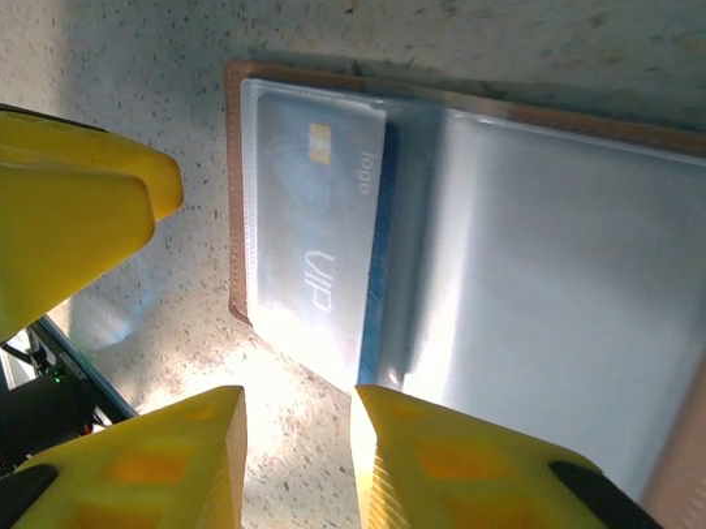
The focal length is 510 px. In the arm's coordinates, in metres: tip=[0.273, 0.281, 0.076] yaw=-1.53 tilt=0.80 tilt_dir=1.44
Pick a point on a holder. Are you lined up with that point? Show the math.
Holder: pixel (524, 270)
Going straight down, the gripper lands at: (451, 305)
Gap right in the image ≈ 0.017 m
Gap up in the image ≈ 0.015 m
Image right, in the arm's axes = (cos(yaw), sin(yaw)) = (cos(-1.53), sin(-1.53)) = (0.041, -0.999)
Image up, in the arm's axes = (-sin(yaw), cos(yaw)) = (0.999, 0.041)
Move = gap right × image right + gap up × image up = 0.017 × (0.041, -0.999) + 0.015 × (0.999, 0.041) = (0.016, -0.016) m
Target = tip + move = (0.273, 0.281) + (0.016, -0.016) = (0.289, 0.265) m
Length of the move = √(0.016² + (-0.016)²) = 0.023 m
Lined up (within 0.02 m)? 0.023 ≥ 0.02, so no
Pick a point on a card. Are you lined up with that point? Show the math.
Card: pixel (322, 243)
Going straight down, the gripper lands at: (451, 305)
Gap right in the image ≈ -0.043 m
Gap up in the image ≈ 0.007 m
Image right, in the arm's axes = (cos(yaw), sin(yaw)) = (cos(-1.53), sin(-1.53)) = (0.041, -0.999)
Image up, in the arm's axes = (-sin(yaw), cos(yaw)) = (0.999, 0.041)
Move = gap right × image right + gap up × image up = -0.043 × (0.041, -0.999) + 0.007 × (0.999, 0.041) = (0.005, 0.043) m
Target = tip + move = (0.273, 0.281) + (0.005, 0.043) = (0.278, 0.324) m
Length of the move = √(0.005² + 0.043²) = 0.043 m
Lined up (within 0.02 m)? 0.043 ≥ 0.02, so no
